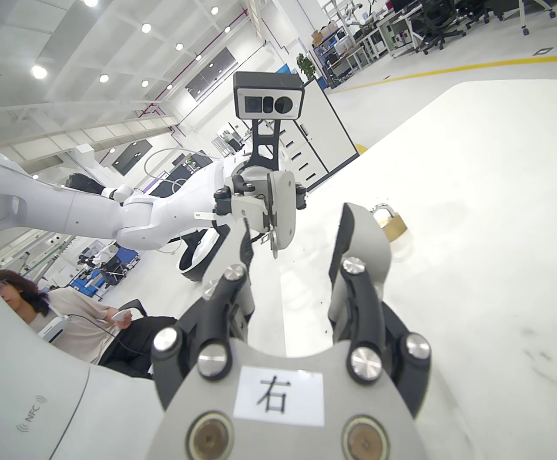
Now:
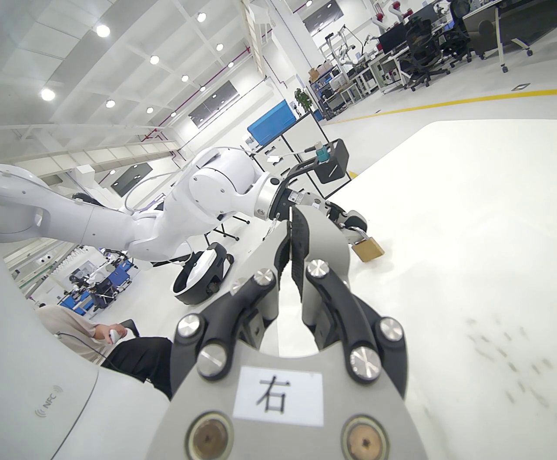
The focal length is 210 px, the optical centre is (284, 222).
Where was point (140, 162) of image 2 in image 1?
[139, 139]
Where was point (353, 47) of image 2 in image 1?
[360, 6]
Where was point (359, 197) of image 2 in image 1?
[370, 175]
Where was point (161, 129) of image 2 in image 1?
[158, 103]
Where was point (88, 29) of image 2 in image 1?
[75, 0]
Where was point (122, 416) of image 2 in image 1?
[116, 418]
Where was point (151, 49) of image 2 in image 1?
[142, 17]
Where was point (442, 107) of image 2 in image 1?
[458, 72]
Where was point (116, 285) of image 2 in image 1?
[125, 263]
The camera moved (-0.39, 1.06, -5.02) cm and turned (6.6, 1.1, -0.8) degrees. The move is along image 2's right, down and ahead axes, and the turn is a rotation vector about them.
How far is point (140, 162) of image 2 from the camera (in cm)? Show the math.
In image 1: (139, 139)
Lens distortion: too large to triangulate
Depth by eye ≈ 561.2 cm
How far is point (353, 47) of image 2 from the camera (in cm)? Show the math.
In image 1: (360, 6)
Lens distortion: too large to triangulate
Depth by eye ≈ 526.5 cm
